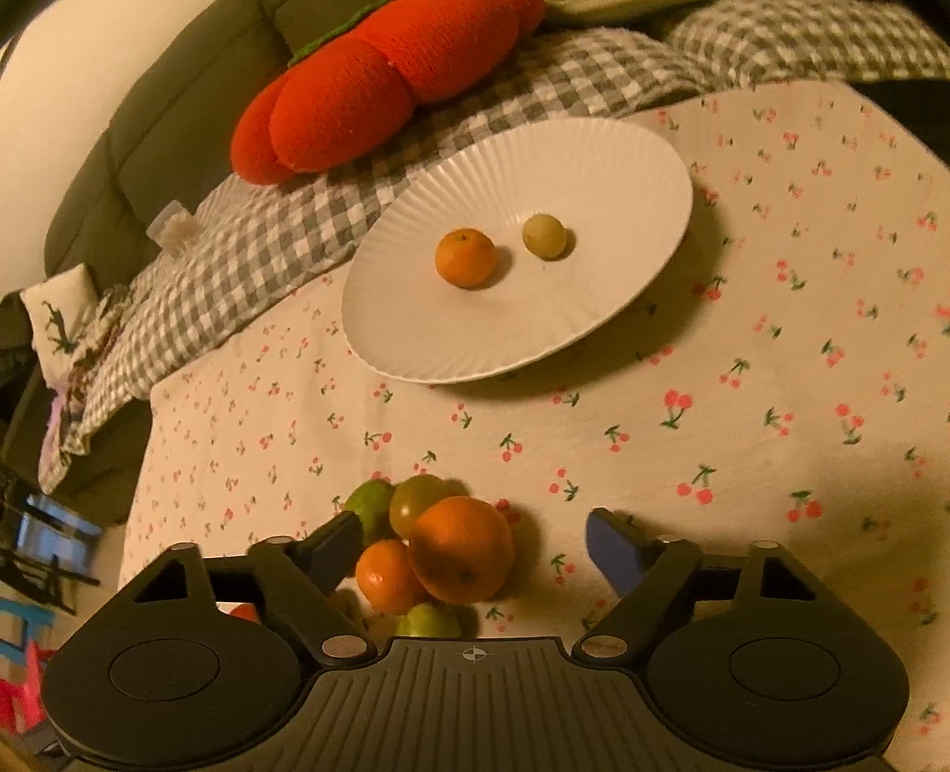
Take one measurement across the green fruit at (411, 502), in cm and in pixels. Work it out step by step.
Actual span ≈ 3.0 cm
Endpoints: (390, 525), (436, 476)
Apparent span = √((436 - 390)² + (525 - 476)²) = 67 px
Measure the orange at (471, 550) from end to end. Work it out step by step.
Actual span ≈ 4.0 cm
Endpoints: (408, 550), (514, 550)
Apparent span = 514 - 408 = 106 px
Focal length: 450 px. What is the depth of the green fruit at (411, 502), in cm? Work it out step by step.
Distance from the camera = focal length · actual span / apparent span = 450 · 3.0 / 67 = 20.1 cm
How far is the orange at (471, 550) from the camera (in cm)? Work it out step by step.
Distance from the camera = focal length · actual span / apparent span = 450 · 4.0 / 106 = 17.0 cm
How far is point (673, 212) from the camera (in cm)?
17.4
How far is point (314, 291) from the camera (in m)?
0.365
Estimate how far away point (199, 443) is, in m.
0.360
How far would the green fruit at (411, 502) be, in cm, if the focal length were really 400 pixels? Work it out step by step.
Distance from the camera = focal length · actual span / apparent span = 400 · 3.0 / 67 = 17.9 cm
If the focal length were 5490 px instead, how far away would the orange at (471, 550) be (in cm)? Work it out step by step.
Distance from the camera = focal length · actual span / apparent span = 5490 · 4.0 / 106 = 207.2 cm
